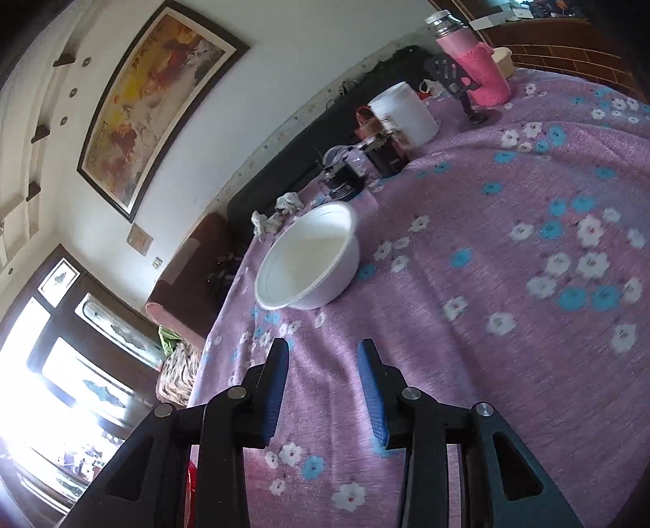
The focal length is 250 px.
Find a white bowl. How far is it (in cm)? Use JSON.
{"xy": [310, 265], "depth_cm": 34.1}
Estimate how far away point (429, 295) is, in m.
0.189
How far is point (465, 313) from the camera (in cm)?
15.5
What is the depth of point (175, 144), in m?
1.493
